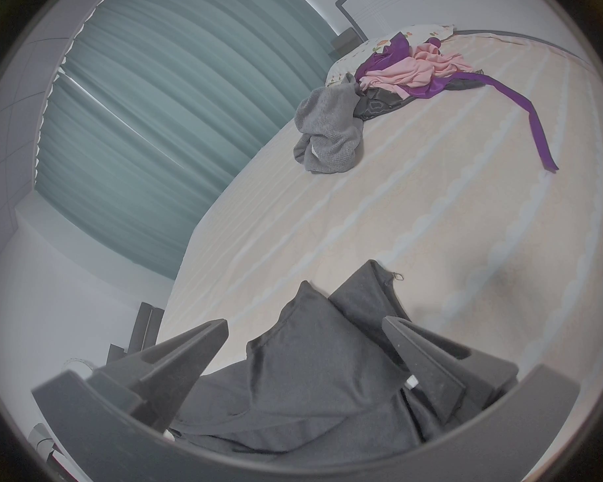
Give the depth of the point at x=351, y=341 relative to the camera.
About 0.142 metres.
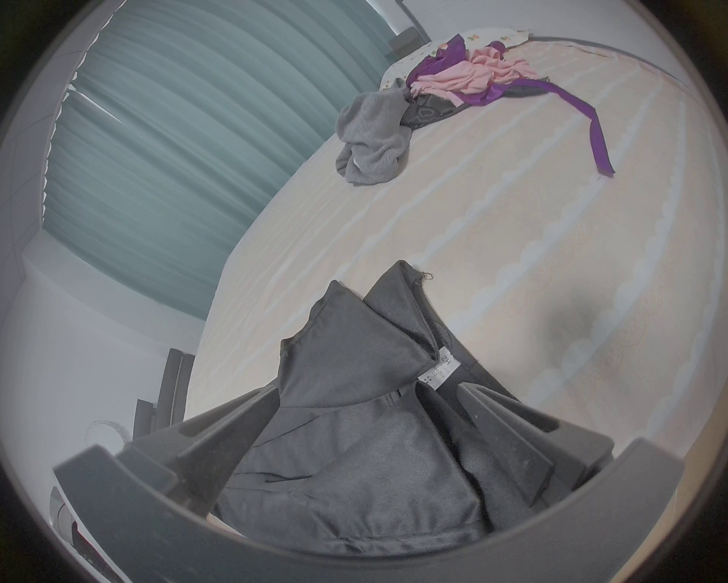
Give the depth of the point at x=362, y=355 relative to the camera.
About 0.183 metres.
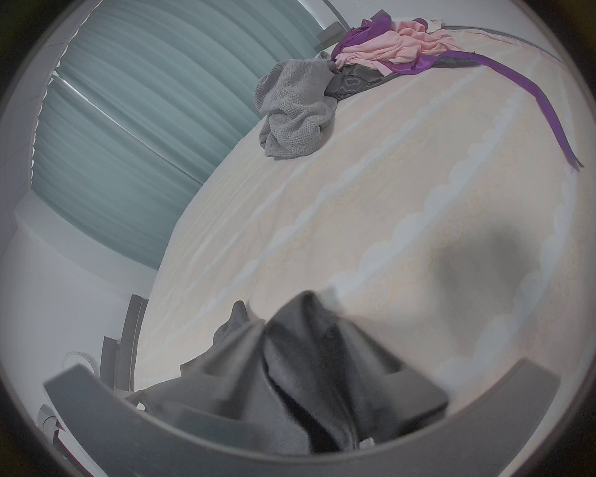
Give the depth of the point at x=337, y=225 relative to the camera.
About 0.124 metres.
